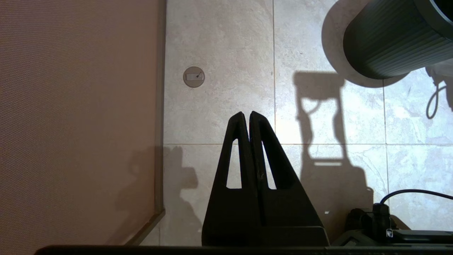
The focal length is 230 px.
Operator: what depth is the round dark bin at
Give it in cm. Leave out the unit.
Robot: 43.8
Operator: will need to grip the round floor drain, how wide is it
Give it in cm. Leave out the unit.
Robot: 5.7
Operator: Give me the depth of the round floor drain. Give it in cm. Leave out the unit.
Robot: 63.0
